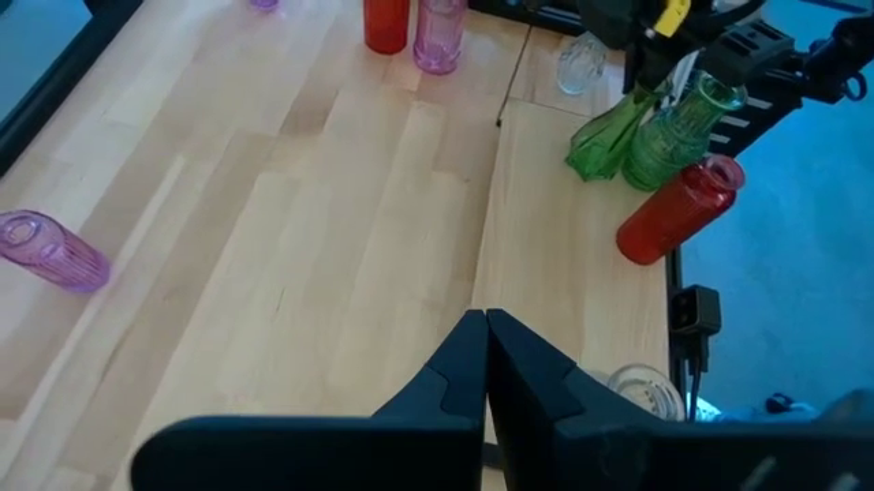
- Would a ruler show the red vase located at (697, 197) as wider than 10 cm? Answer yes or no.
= no
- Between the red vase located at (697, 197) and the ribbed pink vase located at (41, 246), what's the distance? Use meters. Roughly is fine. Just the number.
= 0.55
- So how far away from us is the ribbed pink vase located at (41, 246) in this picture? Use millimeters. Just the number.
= 358
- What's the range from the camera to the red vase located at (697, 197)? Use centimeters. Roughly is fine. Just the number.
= 37
